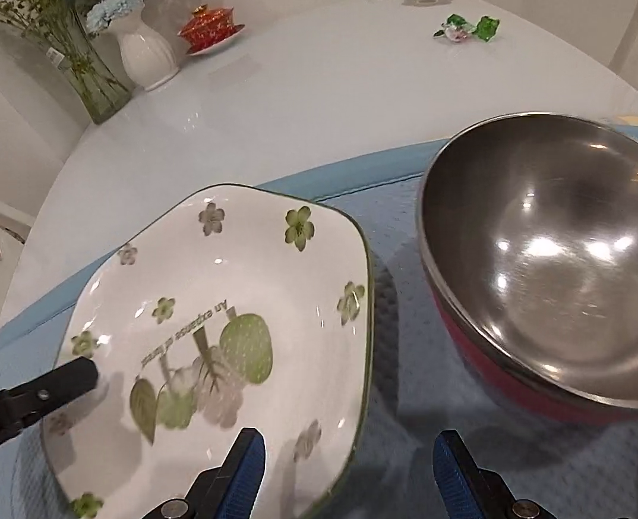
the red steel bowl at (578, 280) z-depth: 0.121 m
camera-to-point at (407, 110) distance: 0.268 m
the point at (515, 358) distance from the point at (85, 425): 0.204 m
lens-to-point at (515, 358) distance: 0.074 m
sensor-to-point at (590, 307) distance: 0.116 m
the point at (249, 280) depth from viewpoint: 0.189 m
